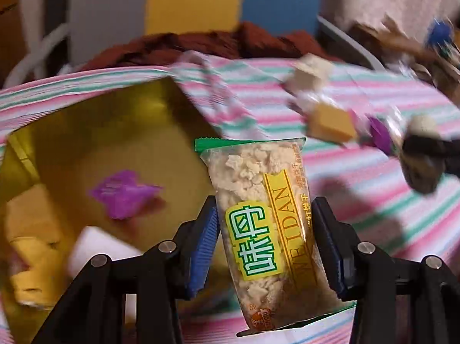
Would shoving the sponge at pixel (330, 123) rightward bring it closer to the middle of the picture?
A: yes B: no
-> B
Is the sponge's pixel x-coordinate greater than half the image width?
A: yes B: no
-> A
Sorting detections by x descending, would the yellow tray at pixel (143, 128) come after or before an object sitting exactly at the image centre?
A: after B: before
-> A
